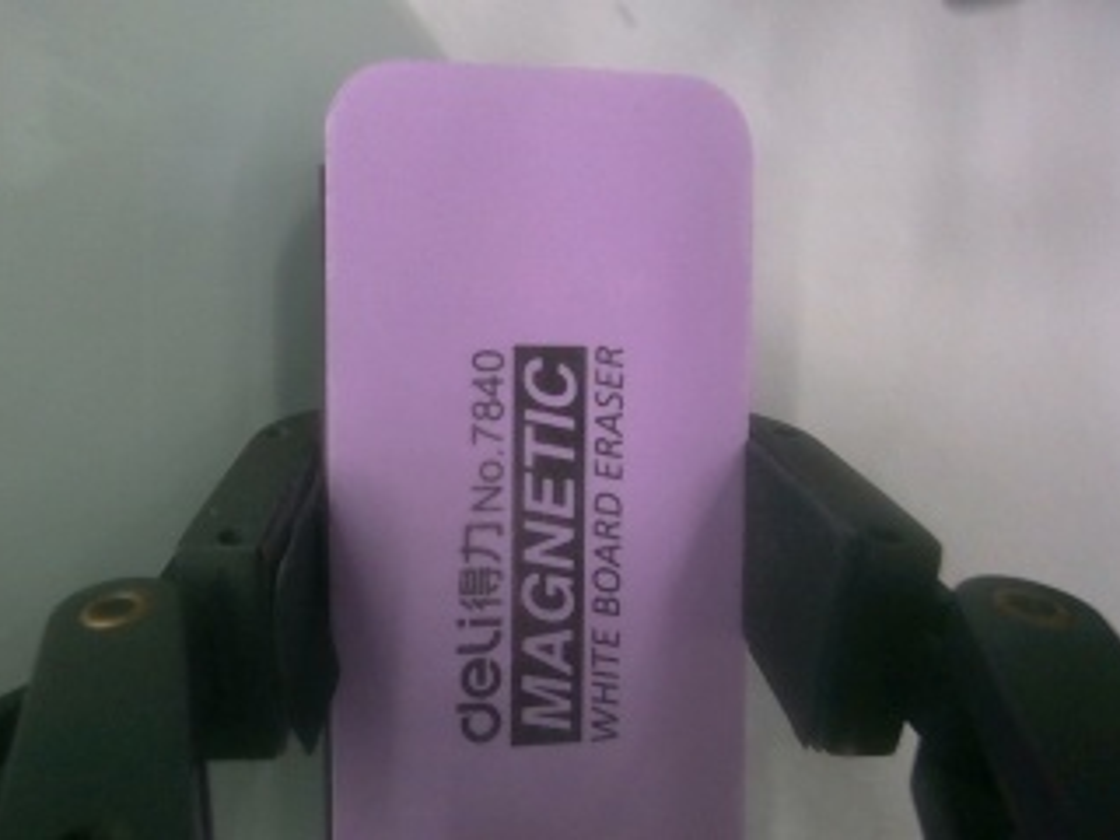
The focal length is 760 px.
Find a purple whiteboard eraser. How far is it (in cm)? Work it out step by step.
Position in the image: (540, 187)
Edge pixels: (327, 451), (740, 451)
Span in pixels = 740 - 327 = 413 px
Actual span ~ 4.4 cm
Distance from the camera = focal length * actual span / span in pixels = 760 * 4.4 / 413 = 8.1 cm
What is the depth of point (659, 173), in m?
0.082
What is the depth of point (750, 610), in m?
0.082
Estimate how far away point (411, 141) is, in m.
0.079
